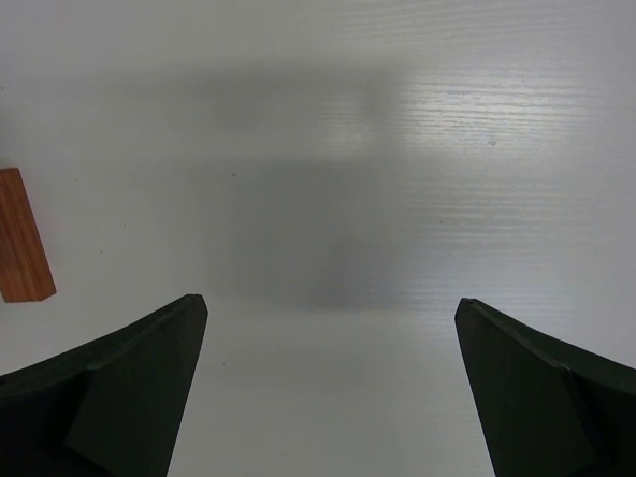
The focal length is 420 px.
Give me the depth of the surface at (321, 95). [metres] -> 0.241 metres
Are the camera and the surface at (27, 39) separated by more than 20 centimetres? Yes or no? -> Yes
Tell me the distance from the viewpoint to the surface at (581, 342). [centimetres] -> 25.9 centimetres
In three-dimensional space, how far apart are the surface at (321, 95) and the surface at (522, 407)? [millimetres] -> 195 millimetres
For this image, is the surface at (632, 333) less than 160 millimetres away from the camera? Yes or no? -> No
